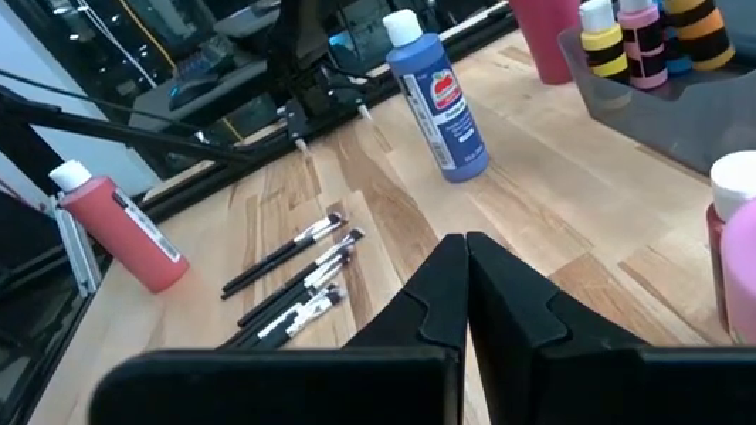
### Which vertical direction in the image takes the gripper toward the yellow bottle, down or up?
up

### which way must the yellow bottle travel sideways to end up centred in the photo?
left

